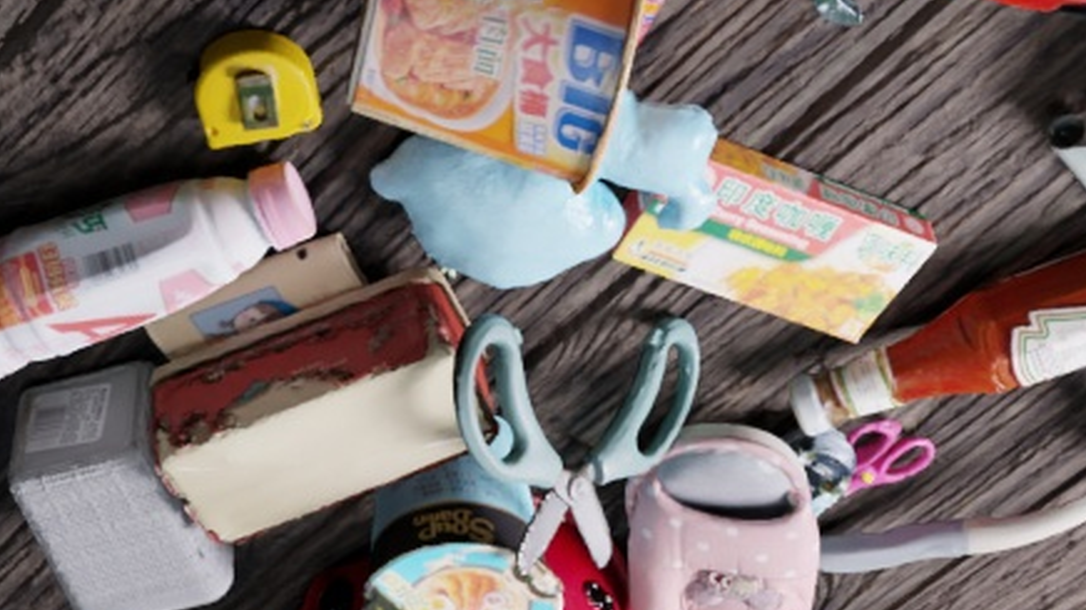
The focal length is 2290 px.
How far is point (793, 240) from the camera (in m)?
1.173
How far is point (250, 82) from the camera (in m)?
1.072
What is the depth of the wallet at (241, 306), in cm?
120.4
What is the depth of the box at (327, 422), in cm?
118.2
